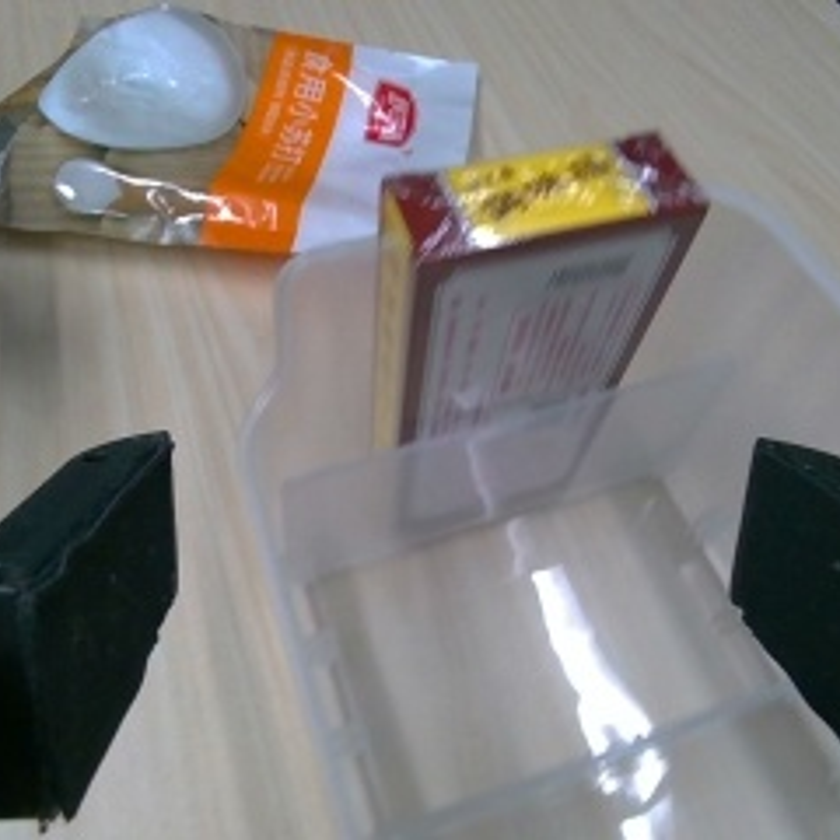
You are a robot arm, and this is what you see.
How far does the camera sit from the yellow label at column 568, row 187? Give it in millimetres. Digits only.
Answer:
144
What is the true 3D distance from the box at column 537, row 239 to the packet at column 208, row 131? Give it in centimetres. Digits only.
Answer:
22.5
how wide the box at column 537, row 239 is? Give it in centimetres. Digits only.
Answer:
6.2
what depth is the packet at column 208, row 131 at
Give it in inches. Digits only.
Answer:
12.6
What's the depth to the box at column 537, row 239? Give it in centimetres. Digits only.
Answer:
13.9
